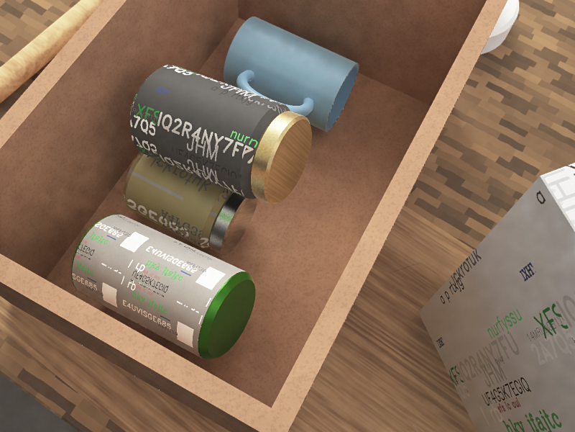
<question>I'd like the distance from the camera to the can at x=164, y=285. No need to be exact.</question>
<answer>0.41 m</answer>
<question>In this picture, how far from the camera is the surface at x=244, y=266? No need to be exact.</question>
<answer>0.55 m</answer>
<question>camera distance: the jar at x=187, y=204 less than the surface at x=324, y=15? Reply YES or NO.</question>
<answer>YES</answer>
